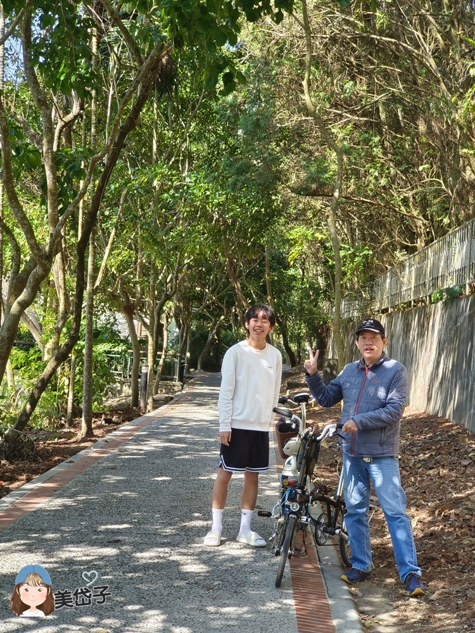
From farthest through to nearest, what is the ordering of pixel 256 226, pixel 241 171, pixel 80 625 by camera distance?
pixel 256 226, pixel 241 171, pixel 80 625

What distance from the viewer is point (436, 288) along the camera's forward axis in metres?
13.4

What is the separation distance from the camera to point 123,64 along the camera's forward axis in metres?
13.6

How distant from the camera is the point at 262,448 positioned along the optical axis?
19.3 ft

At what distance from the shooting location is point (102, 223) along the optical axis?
18922 millimetres

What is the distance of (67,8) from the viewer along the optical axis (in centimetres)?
776

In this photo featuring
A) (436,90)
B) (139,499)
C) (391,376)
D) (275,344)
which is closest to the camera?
(391,376)

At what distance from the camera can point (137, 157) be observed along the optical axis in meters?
19.6

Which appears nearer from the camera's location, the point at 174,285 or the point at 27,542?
the point at 27,542

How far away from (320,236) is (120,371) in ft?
32.8

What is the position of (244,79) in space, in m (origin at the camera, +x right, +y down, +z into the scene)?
(0.06, -2.02, 6.29)

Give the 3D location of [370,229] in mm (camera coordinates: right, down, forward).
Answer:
(3629, -2382, 20188)

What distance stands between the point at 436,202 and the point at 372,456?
11.6 m

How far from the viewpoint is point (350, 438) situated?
5.34 m

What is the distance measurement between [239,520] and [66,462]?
10.7ft

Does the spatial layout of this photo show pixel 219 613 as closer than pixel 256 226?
Yes

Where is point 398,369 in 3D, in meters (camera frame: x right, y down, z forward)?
(1.15, 0.38, 5.26)

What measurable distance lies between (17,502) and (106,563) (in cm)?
208

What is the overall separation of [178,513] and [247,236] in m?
17.7

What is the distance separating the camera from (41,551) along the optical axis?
213 inches

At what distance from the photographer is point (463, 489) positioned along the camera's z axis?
721 centimetres

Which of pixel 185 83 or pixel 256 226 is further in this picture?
pixel 256 226

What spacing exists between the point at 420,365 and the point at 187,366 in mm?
25576
